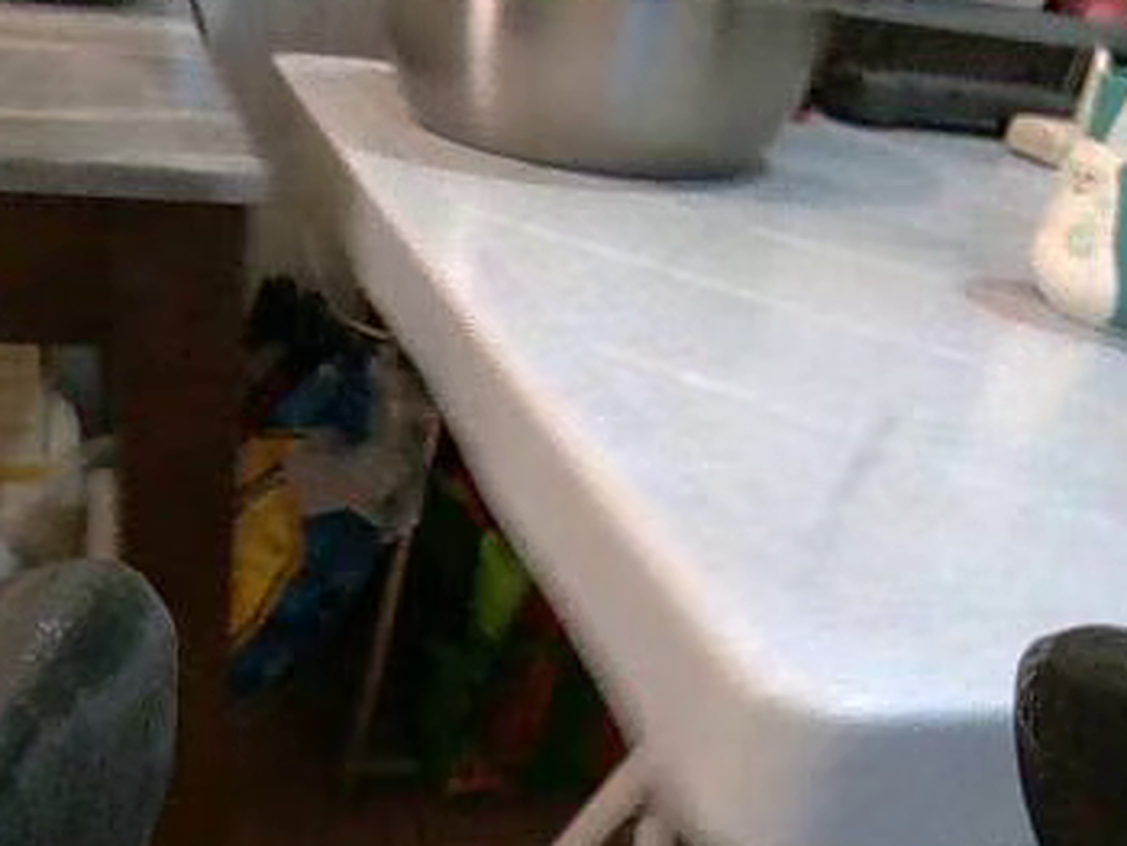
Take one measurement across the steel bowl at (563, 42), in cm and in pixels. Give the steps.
True span ≈ 22.2 cm
Opposite edges: (389, 13), (806, 84)
Span in the image = √((806 − 389)² + (84 − 13)²) = 423 px
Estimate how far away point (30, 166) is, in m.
0.55
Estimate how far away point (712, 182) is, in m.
0.68
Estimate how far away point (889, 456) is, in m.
0.38
